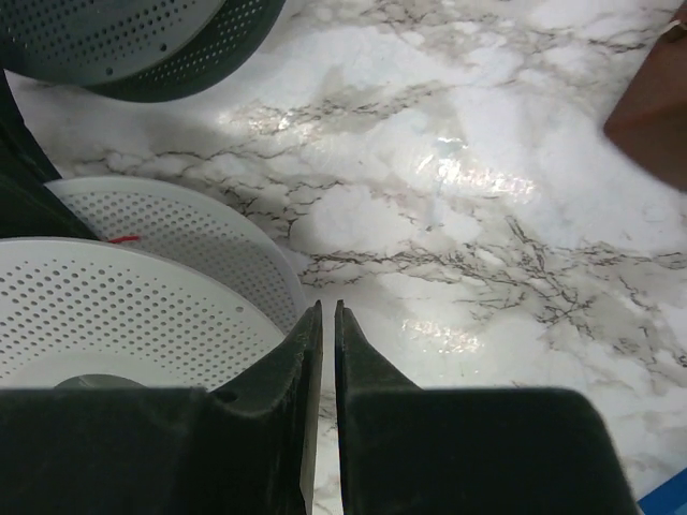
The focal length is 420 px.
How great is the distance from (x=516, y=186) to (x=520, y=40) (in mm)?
83

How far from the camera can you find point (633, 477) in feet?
0.95

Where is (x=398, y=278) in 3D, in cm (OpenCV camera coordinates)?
(3.4, 1.2, 27.7)

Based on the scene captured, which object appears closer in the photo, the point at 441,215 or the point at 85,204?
the point at 85,204

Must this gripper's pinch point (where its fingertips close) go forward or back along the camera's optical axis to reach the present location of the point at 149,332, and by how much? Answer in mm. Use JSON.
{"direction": "forward", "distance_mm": 33}

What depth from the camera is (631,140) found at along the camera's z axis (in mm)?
229

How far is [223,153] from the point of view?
0.27m

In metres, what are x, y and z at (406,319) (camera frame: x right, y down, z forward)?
(0.040, 0.040, 0.283)

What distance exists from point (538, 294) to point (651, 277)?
0.07 meters

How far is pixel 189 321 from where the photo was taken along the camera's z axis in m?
0.18

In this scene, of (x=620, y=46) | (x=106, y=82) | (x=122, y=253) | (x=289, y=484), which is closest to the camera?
(x=289, y=484)

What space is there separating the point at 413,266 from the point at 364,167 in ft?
0.23

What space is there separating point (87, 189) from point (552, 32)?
26.5 cm

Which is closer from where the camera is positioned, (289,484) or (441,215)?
(289,484)

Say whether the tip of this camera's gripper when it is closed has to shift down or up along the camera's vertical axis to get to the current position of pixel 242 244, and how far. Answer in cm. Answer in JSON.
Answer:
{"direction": "up", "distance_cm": 2.8}

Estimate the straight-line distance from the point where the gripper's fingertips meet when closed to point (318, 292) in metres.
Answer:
0.14

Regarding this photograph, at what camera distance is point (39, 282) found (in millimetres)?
166

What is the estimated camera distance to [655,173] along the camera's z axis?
0.24 metres

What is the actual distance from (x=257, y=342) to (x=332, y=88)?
160 mm

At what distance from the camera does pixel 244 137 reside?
0.27m

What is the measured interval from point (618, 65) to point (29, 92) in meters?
0.37

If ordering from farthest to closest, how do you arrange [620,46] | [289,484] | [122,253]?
[620,46] → [122,253] → [289,484]

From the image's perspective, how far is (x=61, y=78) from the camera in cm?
20.5

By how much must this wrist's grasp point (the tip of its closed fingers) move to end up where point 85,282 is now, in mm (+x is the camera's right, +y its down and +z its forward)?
(-99, -10, 19)

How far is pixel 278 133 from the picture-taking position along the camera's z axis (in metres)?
0.27

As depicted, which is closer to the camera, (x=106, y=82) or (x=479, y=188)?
(x=106, y=82)

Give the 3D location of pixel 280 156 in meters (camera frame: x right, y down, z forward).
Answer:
(-0.042, -0.066, 0.268)
